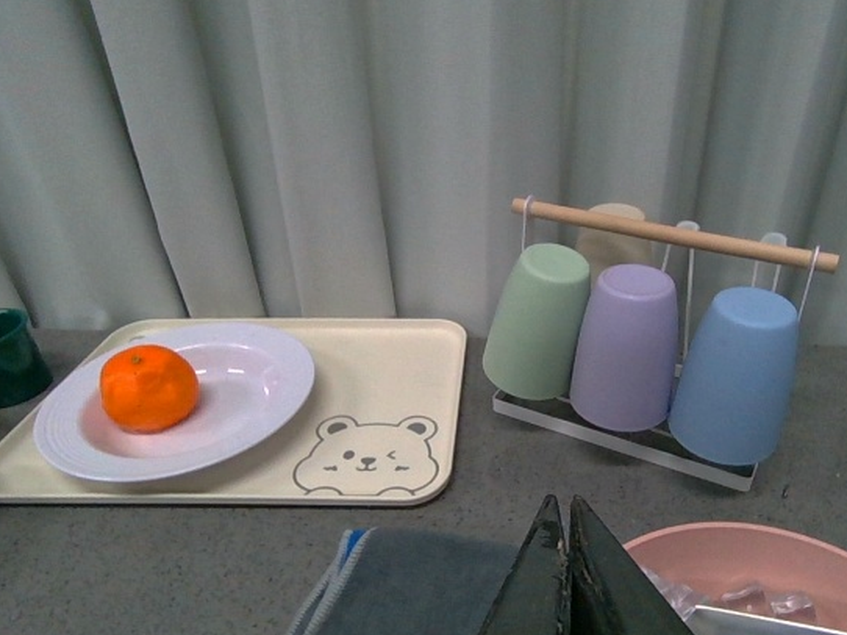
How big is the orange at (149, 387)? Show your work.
True span ≈ 7.5 cm
Edge pixels: (141, 346), (158, 432)
Span in pixels = sqrt((158 - 141)^2 + (432 - 346)^2) = 88 px
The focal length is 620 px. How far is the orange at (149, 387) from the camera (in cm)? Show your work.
Distance = focal length * true span / span in pixels = 620 * 7.5 / 88 = 52.8 cm
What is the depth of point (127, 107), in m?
0.53
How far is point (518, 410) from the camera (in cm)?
55.0
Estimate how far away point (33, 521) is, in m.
0.46
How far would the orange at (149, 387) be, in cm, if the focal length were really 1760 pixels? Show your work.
Distance = focal length * true span / span in pixels = 1760 * 7.5 / 88 = 150.0 cm
